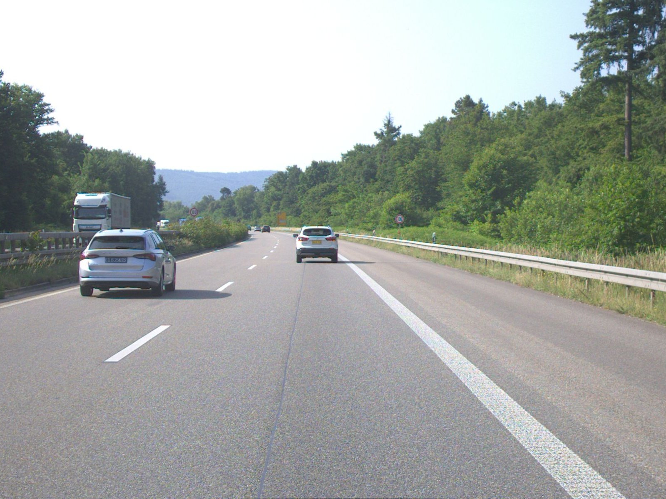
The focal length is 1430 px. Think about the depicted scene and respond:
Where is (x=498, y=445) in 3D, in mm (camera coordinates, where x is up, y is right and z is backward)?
(-1393, 1186, -10220)

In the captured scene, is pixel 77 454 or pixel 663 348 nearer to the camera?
pixel 77 454

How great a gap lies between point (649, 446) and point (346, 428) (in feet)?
7.56

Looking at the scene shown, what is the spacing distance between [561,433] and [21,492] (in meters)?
4.38

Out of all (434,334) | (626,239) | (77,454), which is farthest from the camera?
(626,239)

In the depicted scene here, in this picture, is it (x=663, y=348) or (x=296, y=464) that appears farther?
(x=663, y=348)

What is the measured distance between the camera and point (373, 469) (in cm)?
917

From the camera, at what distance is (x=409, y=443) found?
10225mm

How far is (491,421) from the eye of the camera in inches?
454

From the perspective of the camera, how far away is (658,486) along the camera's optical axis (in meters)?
8.59

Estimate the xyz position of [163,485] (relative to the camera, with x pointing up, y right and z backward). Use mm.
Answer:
(-1409, -1014, -8562)

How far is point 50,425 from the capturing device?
1108 centimetres

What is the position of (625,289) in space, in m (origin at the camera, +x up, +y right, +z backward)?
(-0.78, 5.76, -28.05)

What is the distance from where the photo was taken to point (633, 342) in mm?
19430

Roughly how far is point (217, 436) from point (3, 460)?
1.77 m

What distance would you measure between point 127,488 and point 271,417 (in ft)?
10.9

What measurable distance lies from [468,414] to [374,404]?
95 cm

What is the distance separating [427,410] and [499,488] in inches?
138

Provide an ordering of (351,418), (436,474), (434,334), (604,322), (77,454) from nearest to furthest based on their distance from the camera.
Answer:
(436,474)
(77,454)
(351,418)
(434,334)
(604,322)

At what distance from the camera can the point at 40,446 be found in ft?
32.7

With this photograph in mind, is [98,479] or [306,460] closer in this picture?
[98,479]

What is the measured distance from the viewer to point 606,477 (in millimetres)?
8960

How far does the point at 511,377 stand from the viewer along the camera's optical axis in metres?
14.8
